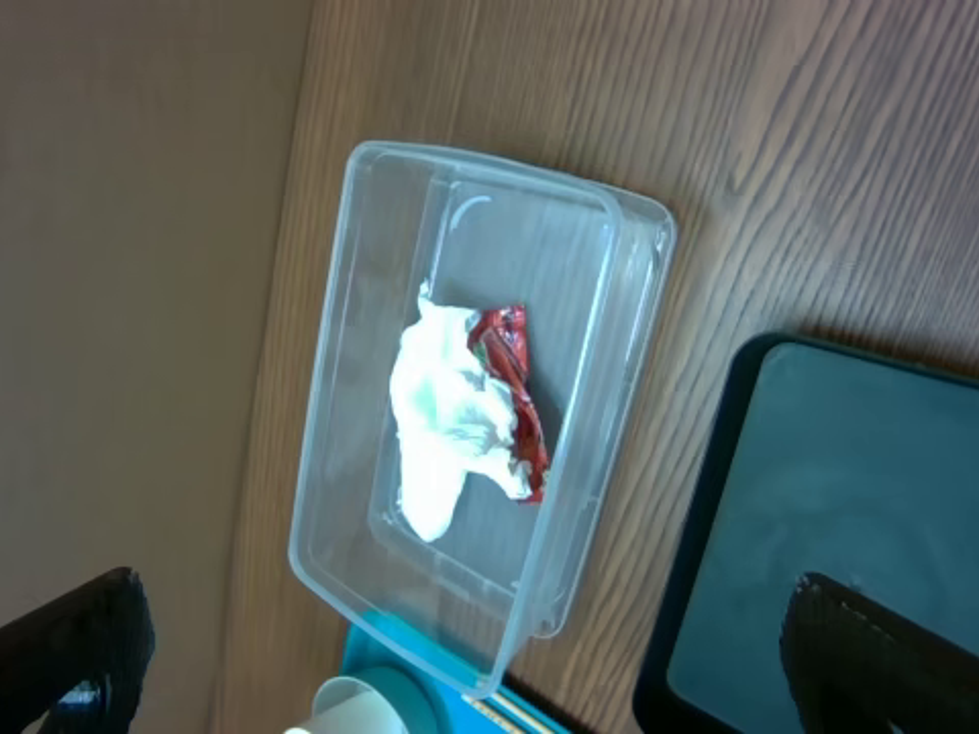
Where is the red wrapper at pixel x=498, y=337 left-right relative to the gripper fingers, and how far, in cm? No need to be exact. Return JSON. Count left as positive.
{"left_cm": -2}
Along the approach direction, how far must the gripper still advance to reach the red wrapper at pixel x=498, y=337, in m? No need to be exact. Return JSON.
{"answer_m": 0.36}
